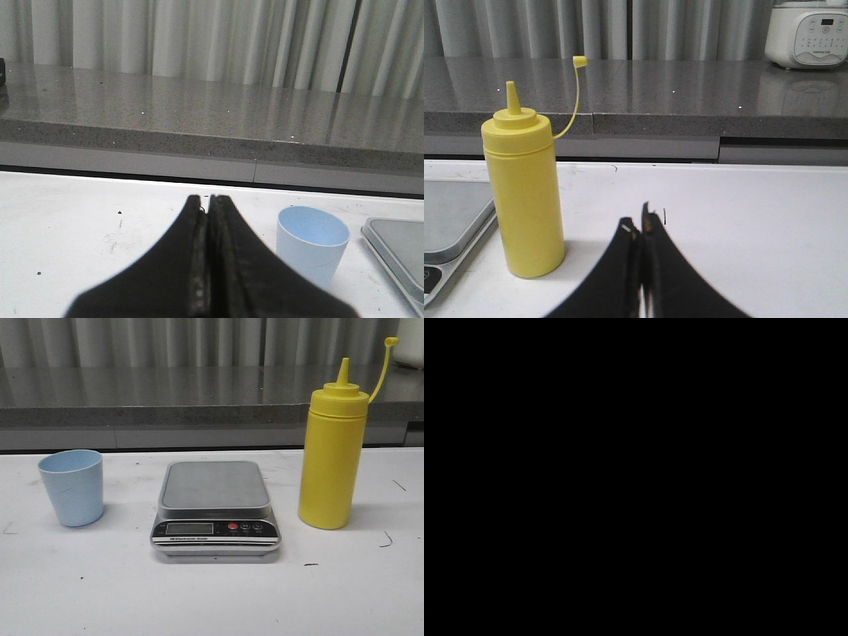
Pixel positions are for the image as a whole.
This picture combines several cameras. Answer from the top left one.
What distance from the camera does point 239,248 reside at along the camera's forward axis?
83 mm

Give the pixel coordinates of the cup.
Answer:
[311,243]

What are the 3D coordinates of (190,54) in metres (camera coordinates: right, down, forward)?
(-0.081, -0.331, 1.200)

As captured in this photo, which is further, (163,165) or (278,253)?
(163,165)

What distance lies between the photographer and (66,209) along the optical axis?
0.489 meters

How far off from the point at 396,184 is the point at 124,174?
1.696 feet

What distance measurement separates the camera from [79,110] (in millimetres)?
647

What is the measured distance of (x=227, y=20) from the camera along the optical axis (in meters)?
1.147

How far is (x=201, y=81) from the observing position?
3.815 feet

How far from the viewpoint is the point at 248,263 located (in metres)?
0.075

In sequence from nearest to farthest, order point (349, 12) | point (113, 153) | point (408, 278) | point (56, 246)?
point (408, 278), point (56, 246), point (113, 153), point (349, 12)

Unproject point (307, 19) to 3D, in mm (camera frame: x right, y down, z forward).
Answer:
(334, -441, 1156)

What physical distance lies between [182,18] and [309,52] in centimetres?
47.1

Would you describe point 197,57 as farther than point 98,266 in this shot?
Yes

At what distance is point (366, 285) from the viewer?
393 millimetres

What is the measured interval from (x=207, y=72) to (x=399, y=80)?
730mm

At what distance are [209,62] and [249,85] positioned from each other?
0.171 metres

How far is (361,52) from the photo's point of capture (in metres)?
1.189
